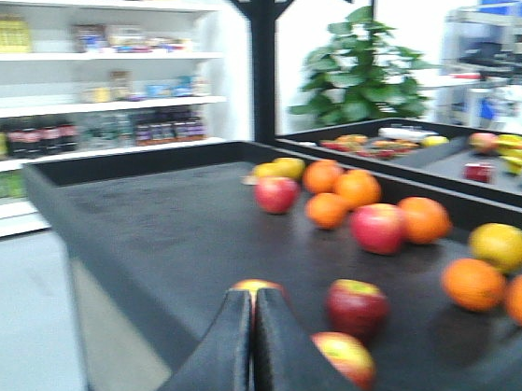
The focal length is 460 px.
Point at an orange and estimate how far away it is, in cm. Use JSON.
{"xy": [472, 283], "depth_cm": 64.8}
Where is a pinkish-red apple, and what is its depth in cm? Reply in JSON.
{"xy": [375, 222], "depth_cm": 83.3}
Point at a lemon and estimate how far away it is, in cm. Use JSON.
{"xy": [500, 244], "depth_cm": 75.8}
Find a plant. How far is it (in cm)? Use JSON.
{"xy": [360, 77], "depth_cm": 282.2}
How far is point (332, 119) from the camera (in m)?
2.95
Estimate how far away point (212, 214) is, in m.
1.08
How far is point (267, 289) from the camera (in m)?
0.11
